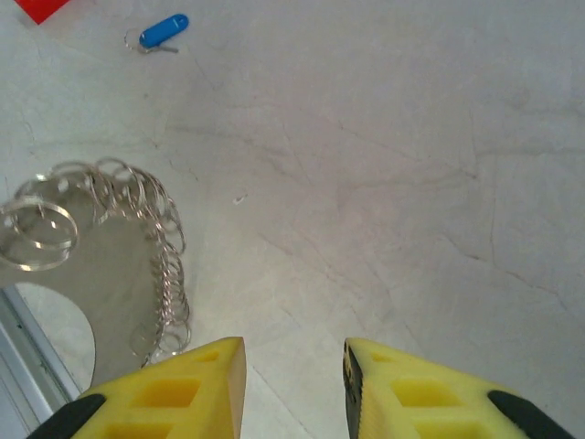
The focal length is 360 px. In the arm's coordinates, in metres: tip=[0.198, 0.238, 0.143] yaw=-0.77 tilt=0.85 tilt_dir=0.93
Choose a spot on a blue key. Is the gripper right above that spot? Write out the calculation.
Blue key: pixel (164, 31)
Where the gripper would land: (325, 360)
Error right in the picture: about -0.133 m
Error up in the picture: about 0.278 m
Picture right, in the arm's axes = (cos(yaw), sin(yaw)) = (cos(-0.77), sin(-0.77)) = (0.718, -0.696)
Picture up, in the arm's axes = (-sin(yaw), cos(yaw)) = (0.696, 0.718)
Move = error right * picture right + error up * picture up = -0.133 * (0.718, -0.696) + 0.278 * (0.696, 0.718) = (0.098, 0.292) m
Target = tip + move = (0.198, 0.238) + (0.098, 0.292) = (0.296, 0.530) m
Distance to move = sqrt(0.098^2 + 0.292^2) = 0.308 m
Lined up (within 0.02 m)? 0.308 >= 0.02, so no
